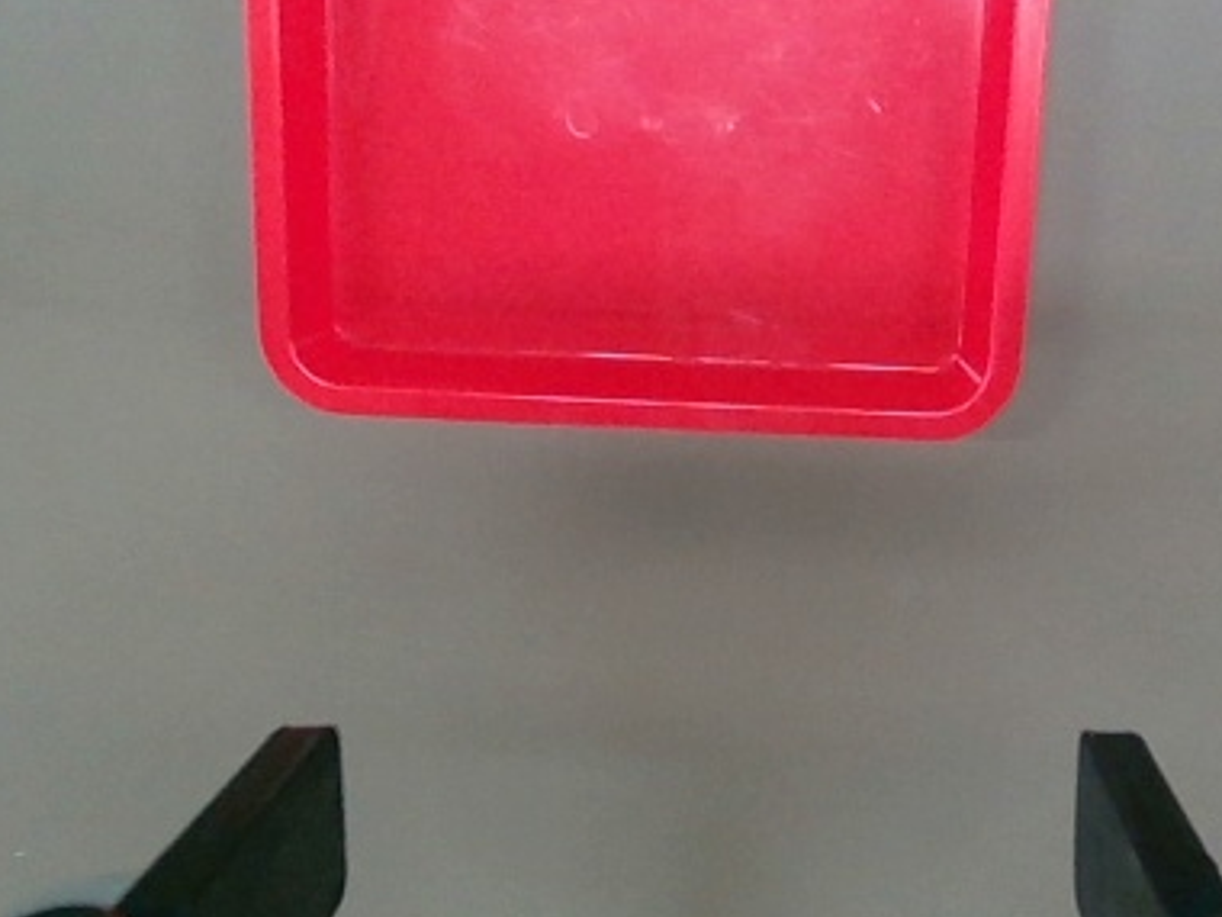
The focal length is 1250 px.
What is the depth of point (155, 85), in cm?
54.7
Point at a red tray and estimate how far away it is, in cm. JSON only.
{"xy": [647, 94], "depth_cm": 54.6}
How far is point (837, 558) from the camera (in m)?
0.59
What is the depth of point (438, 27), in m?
0.54
